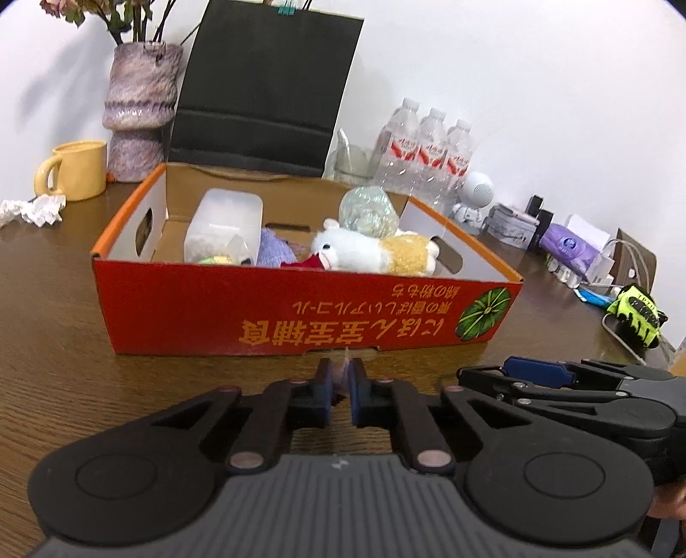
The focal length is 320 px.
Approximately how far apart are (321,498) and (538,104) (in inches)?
34.02

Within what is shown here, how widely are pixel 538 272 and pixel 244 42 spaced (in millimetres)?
680

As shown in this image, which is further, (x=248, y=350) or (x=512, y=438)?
(x=248, y=350)

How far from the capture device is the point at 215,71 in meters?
0.375

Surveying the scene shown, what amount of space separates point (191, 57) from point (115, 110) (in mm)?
146

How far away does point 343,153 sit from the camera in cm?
56.9

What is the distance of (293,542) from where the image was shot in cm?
3.7

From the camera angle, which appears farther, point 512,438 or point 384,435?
point 384,435

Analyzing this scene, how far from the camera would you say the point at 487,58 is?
0.508 meters

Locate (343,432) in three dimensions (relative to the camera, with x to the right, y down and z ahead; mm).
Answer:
(1, 84, 173)

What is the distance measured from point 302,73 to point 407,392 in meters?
0.478

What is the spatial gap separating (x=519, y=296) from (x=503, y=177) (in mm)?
405

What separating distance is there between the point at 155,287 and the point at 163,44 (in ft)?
1.463

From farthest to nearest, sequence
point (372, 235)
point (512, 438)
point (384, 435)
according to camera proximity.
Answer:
point (372, 235)
point (384, 435)
point (512, 438)

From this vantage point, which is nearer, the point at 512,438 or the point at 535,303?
the point at 512,438

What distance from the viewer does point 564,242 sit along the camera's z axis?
55.9 cm

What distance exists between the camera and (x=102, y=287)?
13.9 cm

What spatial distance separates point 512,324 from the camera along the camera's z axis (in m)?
0.340

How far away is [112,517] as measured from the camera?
0.033 m

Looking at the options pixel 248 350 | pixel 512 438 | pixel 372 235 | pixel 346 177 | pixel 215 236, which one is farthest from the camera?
pixel 346 177

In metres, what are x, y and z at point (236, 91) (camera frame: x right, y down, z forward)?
(-0.159, -0.296, 0.400)

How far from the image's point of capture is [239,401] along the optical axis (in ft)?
0.288

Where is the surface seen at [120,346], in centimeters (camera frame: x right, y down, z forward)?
(-13.9, 3.7, 16.5)
